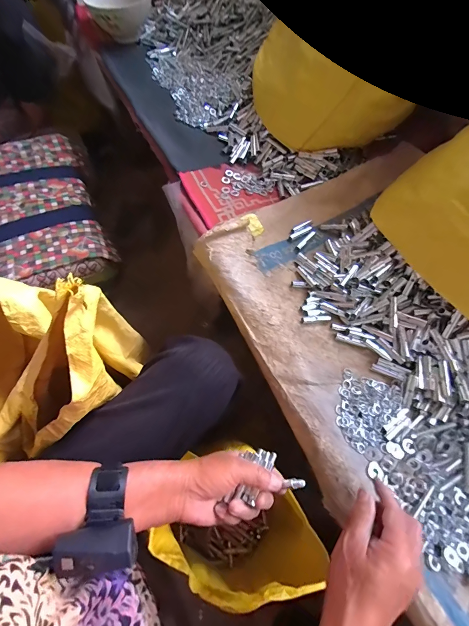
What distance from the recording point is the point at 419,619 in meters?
0.353

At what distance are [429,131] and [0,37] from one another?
110.1 centimetres

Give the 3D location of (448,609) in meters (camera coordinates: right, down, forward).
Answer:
(0.221, 0.307, 0.355)

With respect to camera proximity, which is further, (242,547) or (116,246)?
(116,246)

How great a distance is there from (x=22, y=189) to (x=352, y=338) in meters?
0.784

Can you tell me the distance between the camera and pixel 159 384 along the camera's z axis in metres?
0.408

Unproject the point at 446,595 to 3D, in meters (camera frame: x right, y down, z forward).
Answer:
(0.223, 0.298, 0.361)

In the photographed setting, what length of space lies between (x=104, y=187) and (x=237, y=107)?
757mm

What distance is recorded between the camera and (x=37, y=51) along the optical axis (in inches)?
37.79

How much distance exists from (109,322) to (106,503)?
22.9cm

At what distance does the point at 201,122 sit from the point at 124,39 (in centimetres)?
32.2

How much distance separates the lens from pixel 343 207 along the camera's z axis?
22.51 inches

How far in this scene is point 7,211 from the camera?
2.308ft

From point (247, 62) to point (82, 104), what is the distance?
651mm

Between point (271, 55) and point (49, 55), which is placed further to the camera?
point (49, 55)

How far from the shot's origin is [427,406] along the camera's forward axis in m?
0.431

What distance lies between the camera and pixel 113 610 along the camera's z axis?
0.334m

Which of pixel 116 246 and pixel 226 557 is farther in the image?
pixel 116 246

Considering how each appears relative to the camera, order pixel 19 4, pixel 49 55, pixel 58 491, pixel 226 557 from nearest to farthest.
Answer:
1. pixel 58 491
2. pixel 226 557
3. pixel 19 4
4. pixel 49 55

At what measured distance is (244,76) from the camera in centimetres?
66.7

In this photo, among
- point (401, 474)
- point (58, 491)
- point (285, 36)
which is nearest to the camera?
point (58, 491)

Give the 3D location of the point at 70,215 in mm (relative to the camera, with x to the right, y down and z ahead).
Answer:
(-384, -228, 723)

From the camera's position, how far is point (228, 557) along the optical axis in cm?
64.3
